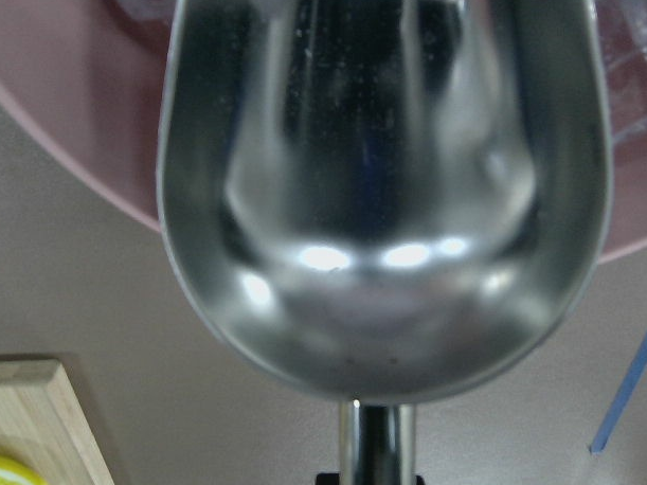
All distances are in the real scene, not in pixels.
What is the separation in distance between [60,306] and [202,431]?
12.3 centimetres

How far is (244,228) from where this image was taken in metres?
0.11

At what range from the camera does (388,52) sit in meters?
0.10

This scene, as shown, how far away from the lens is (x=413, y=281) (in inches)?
4.23

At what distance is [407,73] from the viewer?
106mm

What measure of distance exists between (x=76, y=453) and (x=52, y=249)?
140 mm

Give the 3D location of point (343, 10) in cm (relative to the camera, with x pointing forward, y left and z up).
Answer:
(10.1, -0.4, 4.8)

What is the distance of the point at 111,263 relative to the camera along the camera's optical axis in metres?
0.24

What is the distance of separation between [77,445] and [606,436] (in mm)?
345

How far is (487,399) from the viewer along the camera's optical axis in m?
0.31

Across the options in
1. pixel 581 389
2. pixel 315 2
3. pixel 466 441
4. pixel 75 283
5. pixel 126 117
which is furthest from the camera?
pixel 466 441

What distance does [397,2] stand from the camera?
104mm

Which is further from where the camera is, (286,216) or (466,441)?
(466,441)

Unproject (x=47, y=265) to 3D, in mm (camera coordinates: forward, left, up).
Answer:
(241, 135, -11)

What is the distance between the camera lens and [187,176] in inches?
4.27

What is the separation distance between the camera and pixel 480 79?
0.11m

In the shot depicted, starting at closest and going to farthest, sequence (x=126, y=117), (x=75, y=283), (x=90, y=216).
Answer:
(x=126, y=117) → (x=90, y=216) → (x=75, y=283)

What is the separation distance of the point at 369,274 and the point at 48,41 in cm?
9.0

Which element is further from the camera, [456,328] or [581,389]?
[581,389]

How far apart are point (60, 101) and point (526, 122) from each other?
0.11 meters

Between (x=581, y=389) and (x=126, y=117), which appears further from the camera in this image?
(x=581, y=389)

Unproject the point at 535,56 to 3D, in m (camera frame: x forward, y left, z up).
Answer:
(0.107, -0.047, 0.041)
